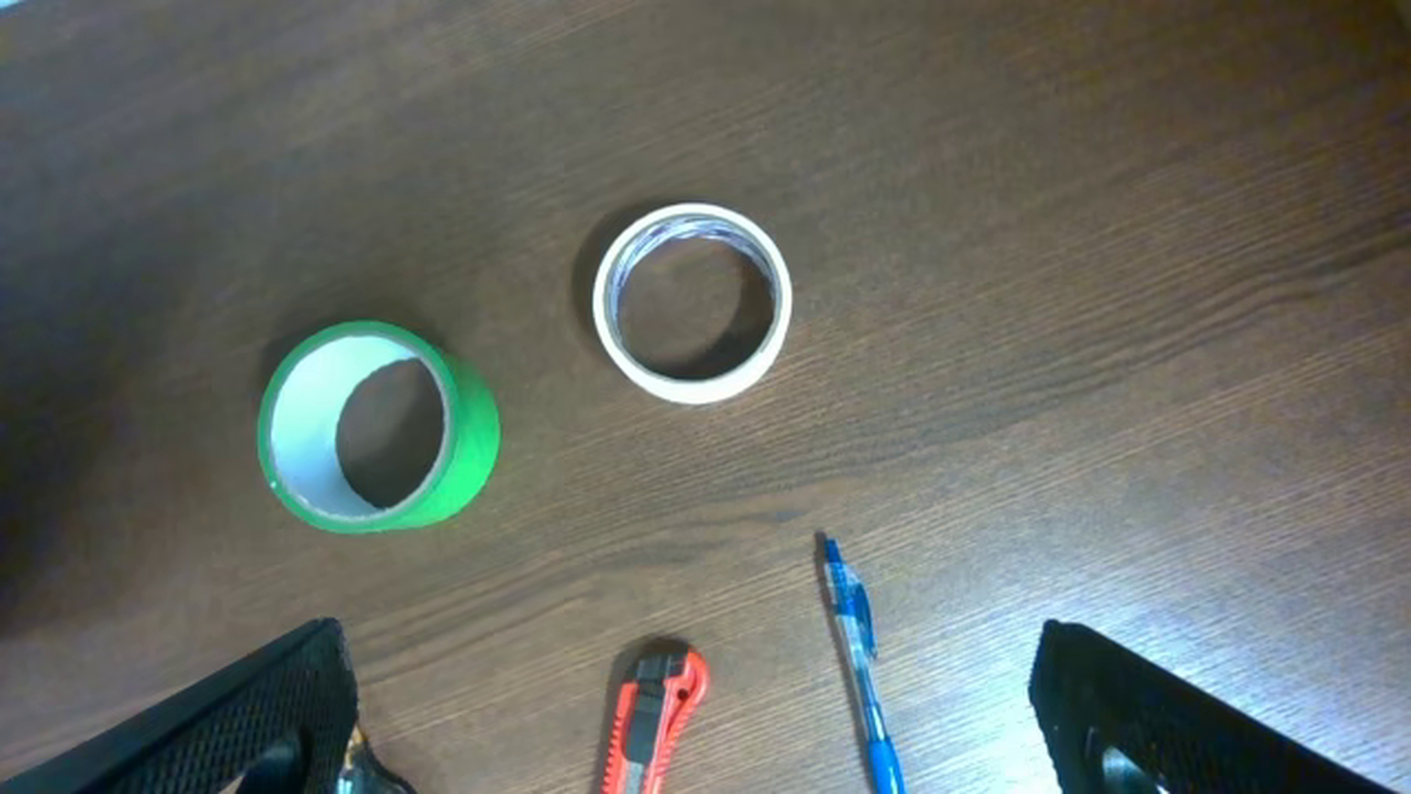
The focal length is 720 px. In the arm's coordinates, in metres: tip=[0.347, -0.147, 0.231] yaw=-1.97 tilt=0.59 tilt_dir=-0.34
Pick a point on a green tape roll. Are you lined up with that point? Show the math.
Green tape roll: at (336, 360)
Spot straight below the gripper: (720, 554)
Gap right in the picture ≈ -0.173 m
Gap up in the picture ≈ 0.086 m
Picture right, in the arm's axes = (cos(yaw), sin(yaw)) = (cos(-1.97), sin(-1.97)) = (-0.389, -0.921)
Picture up, in the arm's axes = (-sin(yaw), cos(yaw)) = (0.921, -0.389)
Move = gap right * picture right + gap up * picture up = -0.173 * (-0.389, -0.921) + 0.086 * (0.921, -0.389) = (0.147, 0.126) m
New position = tip + move = (0.347, -0.147) + (0.147, 0.126) = (0.494, -0.021) m
Length of the move = sqrt(0.147^2 + 0.126^2) = 0.194 m
Lined up (within 0.02 m)? 0.194 >= 0.02, so no
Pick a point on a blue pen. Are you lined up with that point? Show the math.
Blue pen: at (845, 585)
Spot straight below the gripper: (720, 554)
Gap right in the picture ≈ 0.056 m
Gap up in the picture ≈ -0.012 m
Picture right, in the arm's axes = (cos(yaw), sin(yaw)) = (cos(-1.97), sin(-1.97)) = (-0.389, -0.921)
Picture up, in the arm's axes = (-sin(yaw), cos(yaw)) = (0.921, -0.389)
Move = gap right * picture right + gap up * picture up = 0.056 * (-0.389, -0.921) + (-0.012) * (0.921, -0.389) = (-0.033, -0.047) m
New position = tip + move = (0.347, -0.147) + (-0.033, -0.047) = (0.314, -0.194) m
Length of the move = sqrt((-0.033)^2 + (-0.047)^2) = 0.057 m
Lined up (within 0.02 m)? 0.057 >= 0.02, so no
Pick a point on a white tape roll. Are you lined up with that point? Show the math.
White tape roll: at (684, 221)
Spot straight below the gripper: (720, 554)
Gap right in the picture ≈ -0.017 m
Gap up in the picture ≈ 0.156 m
Picture right, in the arm's axes = (cos(yaw), sin(yaw)) = (cos(-1.97), sin(-1.97)) = (-0.389, -0.921)
Picture up, in the arm's axes = (-sin(yaw), cos(yaw)) = (0.921, -0.389)
Move = gap right * picture right + gap up * picture up = -0.017 * (-0.389, -0.921) + 0.156 * (0.921, -0.389) = (0.150, -0.045) m
New position = tip + move = (0.347, -0.147) + (0.150, -0.045) = (0.497, -0.192) m
Length of the move = sqrt(0.150^2 + (-0.045)^2) = 0.157 m
Lined up (within 0.02 m)? 0.157 >= 0.02, so no
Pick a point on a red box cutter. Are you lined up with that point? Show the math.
Red box cutter: at (664, 691)
Spot straight below the gripper: (720, 554)
Gap right in the picture ≈ -0.024 m
Gap up in the picture ≈ -0.058 m
Picture right, in the arm's axes = (cos(yaw), sin(yaw)) = (cos(-1.97), sin(-1.97)) = (-0.389, -0.921)
Picture up, in the arm's axes = (-sin(yaw), cos(yaw)) = (0.921, -0.389)
Move = gap right * picture right + gap up * picture up = -0.024 * (-0.389, -0.921) + (-0.058) * (0.921, -0.389) = (-0.044, 0.045) m
New position = tip + move = (0.347, -0.147) + (-0.044, 0.045) = (0.303, -0.102) m
Length of the move = sqrt((-0.044)^2 + 0.045^2) = 0.063 m
Lined up (within 0.02 m)? 0.063 >= 0.02, so no
